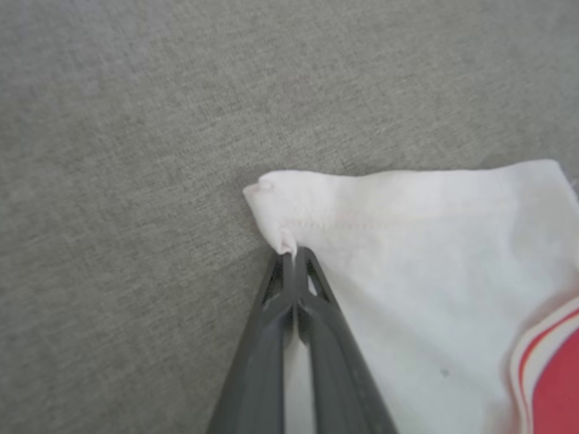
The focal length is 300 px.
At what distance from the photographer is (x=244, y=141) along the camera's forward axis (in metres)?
0.115

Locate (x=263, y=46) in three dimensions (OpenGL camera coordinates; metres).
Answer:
(-0.011, 0.070, -0.122)

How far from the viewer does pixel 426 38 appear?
0.151 metres

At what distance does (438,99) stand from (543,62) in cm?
9.8

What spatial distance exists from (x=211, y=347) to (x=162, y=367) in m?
0.016

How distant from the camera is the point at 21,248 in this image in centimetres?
9.3

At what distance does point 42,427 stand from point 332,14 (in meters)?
0.187

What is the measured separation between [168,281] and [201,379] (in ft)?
0.114

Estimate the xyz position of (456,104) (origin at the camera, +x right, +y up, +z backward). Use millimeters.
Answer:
(85, 58, -151)

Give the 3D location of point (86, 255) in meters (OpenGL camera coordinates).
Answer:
(-0.065, -0.012, -0.098)

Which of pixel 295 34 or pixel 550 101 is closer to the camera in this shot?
pixel 295 34

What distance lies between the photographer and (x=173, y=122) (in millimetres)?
109

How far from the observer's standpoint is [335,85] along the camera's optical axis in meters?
0.130

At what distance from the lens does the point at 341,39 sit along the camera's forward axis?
0.133m

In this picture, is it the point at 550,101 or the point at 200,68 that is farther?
the point at 550,101

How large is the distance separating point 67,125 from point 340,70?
0.107 m

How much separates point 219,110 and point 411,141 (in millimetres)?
86

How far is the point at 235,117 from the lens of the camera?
11.5 cm

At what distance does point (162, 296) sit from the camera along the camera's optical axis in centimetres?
10.3

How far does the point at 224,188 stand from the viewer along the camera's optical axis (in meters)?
0.111
